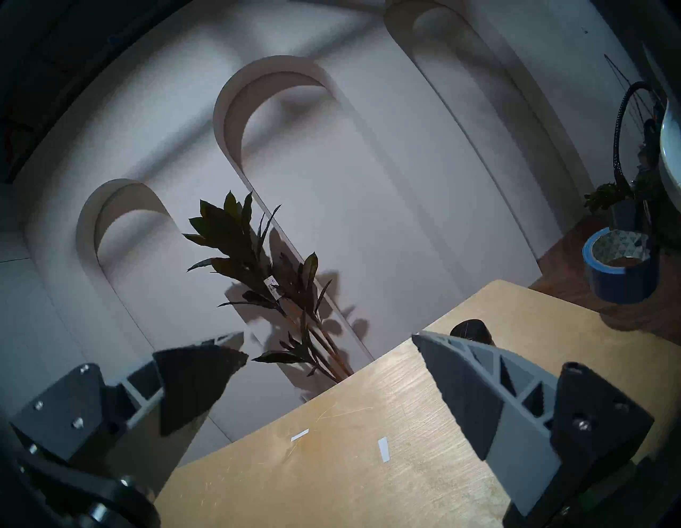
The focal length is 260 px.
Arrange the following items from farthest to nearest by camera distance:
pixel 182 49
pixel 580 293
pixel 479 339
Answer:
pixel 182 49 > pixel 580 293 > pixel 479 339

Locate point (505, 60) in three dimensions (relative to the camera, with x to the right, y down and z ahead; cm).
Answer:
(128.3, -151.8, 159.6)

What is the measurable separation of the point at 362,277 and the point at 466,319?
1272 millimetres

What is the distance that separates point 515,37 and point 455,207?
144.3cm

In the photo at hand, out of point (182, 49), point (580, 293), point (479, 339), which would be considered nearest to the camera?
point (479, 339)

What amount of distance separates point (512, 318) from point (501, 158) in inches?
71.03

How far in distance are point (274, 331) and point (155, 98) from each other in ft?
5.508

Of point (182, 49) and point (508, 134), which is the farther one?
point (508, 134)

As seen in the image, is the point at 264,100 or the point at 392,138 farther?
the point at 264,100

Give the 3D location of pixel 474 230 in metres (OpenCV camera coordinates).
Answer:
(0.876, -0.198, 1.569)

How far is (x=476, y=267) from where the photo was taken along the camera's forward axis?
1.590 metres

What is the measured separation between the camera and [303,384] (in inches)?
63.89

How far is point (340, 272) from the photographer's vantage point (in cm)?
176.3

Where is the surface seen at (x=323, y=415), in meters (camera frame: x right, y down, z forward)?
(-0.023, 0.314, 0.509)

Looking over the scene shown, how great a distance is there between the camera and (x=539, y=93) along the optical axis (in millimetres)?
1532

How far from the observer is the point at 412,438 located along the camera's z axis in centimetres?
33.3

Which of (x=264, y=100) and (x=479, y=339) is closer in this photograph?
(x=479, y=339)

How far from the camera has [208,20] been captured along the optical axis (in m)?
1.389

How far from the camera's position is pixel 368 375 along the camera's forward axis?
0.539 meters

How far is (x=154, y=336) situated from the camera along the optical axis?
1.742 metres

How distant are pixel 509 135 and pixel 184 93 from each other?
7.357ft

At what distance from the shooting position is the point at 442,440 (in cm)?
30.1

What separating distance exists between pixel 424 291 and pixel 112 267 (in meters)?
2.262
